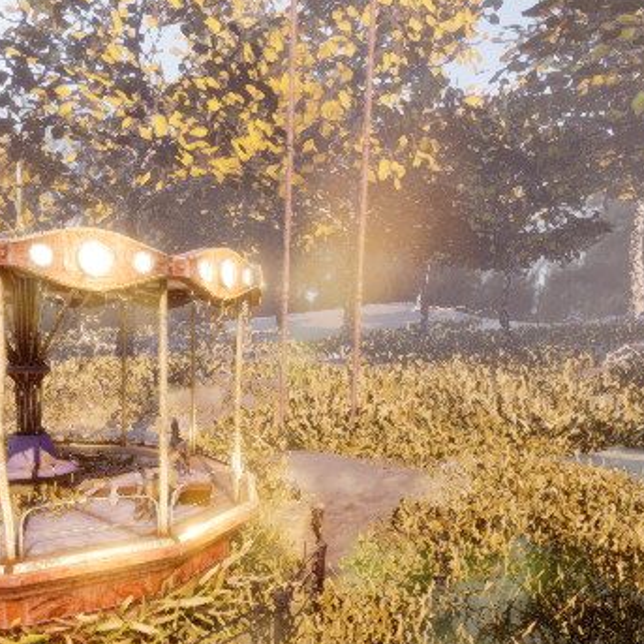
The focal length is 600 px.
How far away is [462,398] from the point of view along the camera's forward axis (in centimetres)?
1964

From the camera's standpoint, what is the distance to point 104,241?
672 cm

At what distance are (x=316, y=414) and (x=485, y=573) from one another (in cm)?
1085

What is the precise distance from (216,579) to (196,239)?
175 feet

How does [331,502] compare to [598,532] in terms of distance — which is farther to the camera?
[331,502]

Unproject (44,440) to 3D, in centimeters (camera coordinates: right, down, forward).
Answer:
(-473, 200, 954)

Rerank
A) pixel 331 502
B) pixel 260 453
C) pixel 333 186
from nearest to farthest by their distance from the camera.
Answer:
pixel 331 502 < pixel 260 453 < pixel 333 186

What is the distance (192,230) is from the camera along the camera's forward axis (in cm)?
6245

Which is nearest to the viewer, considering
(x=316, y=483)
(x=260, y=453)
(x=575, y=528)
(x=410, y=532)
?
(x=575, y=528)

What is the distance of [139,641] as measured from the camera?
7078 millimetres

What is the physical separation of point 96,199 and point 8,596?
41.8 meters

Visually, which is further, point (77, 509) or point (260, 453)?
point (260, 453)

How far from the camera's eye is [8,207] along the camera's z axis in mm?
60104

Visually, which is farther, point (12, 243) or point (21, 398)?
point (21, 398)

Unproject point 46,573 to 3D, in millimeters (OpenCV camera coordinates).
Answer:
(-3152, 2857, 6150)

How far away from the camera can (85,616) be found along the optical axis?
6232 mm

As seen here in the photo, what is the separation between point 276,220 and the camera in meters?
59.1

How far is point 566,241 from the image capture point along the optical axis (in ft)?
152

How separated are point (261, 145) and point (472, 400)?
73.3ft

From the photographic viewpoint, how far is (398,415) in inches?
705

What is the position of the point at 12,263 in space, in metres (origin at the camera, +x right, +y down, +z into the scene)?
(-3.22, -0.59, 6.09)

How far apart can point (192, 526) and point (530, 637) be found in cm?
457

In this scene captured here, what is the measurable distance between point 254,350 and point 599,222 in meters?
36.8
